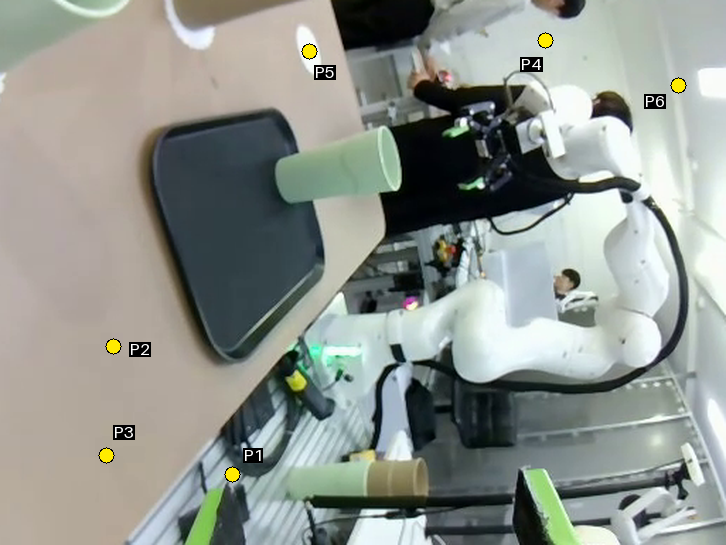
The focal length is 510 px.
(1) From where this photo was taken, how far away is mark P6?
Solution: 3.40 m
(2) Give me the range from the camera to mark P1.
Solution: 0.74 m
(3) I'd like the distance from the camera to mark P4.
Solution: 4.51 m
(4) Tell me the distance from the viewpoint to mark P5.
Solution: 0.90 m
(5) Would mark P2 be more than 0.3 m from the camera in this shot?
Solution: Yes
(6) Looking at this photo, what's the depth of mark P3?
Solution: 0.36 m
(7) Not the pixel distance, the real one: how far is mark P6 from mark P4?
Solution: 1.53 m
